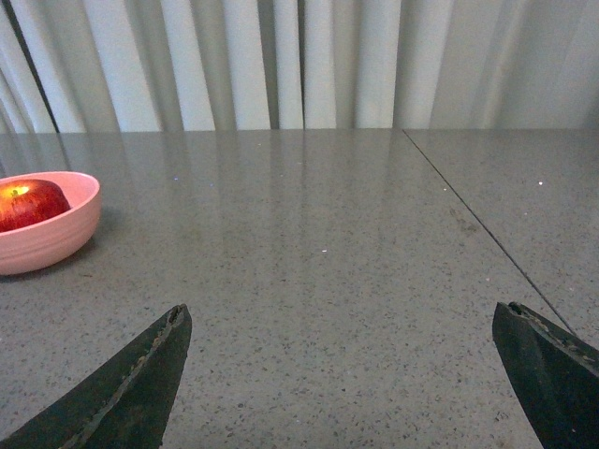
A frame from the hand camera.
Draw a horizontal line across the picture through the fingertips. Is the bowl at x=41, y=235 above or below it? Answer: above
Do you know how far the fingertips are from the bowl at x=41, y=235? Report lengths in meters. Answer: 0.28 meters
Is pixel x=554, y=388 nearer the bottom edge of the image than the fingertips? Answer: yes
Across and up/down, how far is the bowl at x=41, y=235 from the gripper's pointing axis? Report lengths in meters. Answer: 0.21 meters left, then 0.08 meters down
